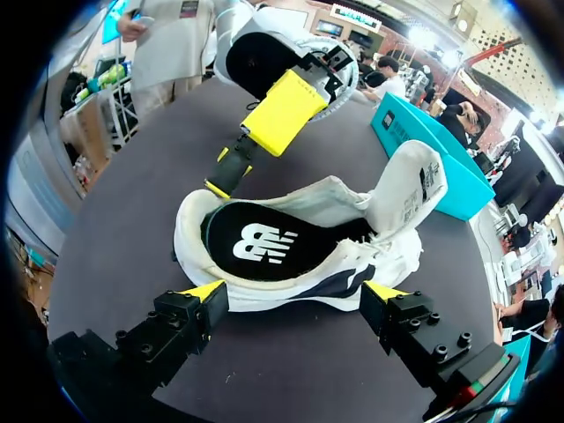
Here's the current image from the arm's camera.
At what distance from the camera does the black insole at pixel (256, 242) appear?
About 13.7 cm from the camera.

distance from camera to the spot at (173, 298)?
Close to 6.7 cm.

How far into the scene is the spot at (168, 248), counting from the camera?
That's 18.6 cm.

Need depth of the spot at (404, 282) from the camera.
Approximately 23.3 cm.

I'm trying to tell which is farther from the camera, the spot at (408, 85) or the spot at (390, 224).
Probably the spot at (408, 85).

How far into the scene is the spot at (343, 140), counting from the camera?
41.9 cm.

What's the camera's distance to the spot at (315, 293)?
Maybe 13.9 cm.

